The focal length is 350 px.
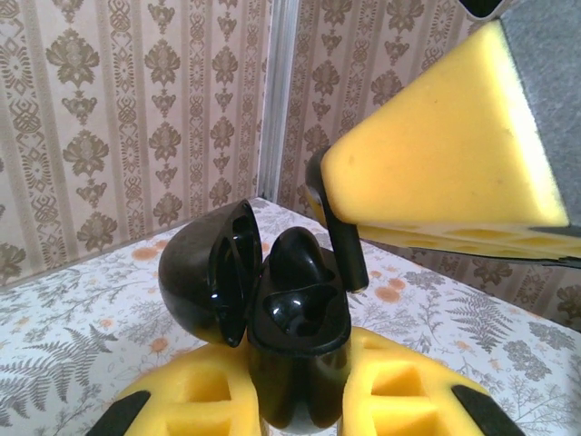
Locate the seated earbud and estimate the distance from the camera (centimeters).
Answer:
(295, 259), 8.2 centimeters

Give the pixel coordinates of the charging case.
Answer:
(300, 363)

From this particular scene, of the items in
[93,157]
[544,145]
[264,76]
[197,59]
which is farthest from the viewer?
[264,76]

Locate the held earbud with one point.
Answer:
(349,250)

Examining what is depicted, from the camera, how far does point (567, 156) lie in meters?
0.053

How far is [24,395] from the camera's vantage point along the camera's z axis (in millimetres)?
351

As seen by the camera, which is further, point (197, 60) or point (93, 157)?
point (197, 60)

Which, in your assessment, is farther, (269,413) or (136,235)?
(136,235)

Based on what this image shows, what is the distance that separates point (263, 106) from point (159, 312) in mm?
533

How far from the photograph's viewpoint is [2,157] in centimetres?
45.7

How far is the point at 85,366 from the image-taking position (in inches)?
15.26

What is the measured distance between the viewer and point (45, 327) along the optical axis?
430 mm

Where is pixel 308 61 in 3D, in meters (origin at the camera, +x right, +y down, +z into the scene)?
(0.032, -0.340, 0.762)

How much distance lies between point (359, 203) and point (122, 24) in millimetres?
596

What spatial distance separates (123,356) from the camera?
40.6 cm

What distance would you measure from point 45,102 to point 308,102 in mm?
498

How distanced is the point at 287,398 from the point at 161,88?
0.639 meters

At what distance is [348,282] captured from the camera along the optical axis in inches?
3.03

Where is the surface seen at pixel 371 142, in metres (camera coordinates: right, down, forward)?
(0.015, -0.014, 0.066)

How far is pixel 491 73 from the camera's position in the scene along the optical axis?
0.055 metres
